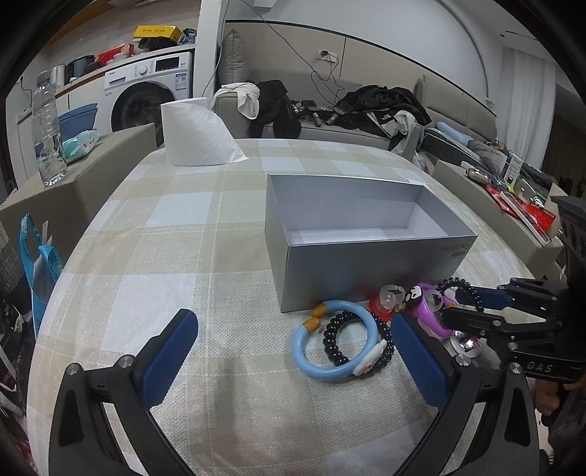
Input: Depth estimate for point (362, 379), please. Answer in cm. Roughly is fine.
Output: 13 centimetres
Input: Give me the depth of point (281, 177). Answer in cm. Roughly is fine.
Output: 19 centimetres
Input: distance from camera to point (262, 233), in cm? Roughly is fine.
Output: 23 centimetres
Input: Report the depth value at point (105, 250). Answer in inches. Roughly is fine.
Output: 7 inches
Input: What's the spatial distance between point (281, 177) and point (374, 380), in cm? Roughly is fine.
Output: 18 centimetres
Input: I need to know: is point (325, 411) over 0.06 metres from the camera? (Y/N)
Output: Y
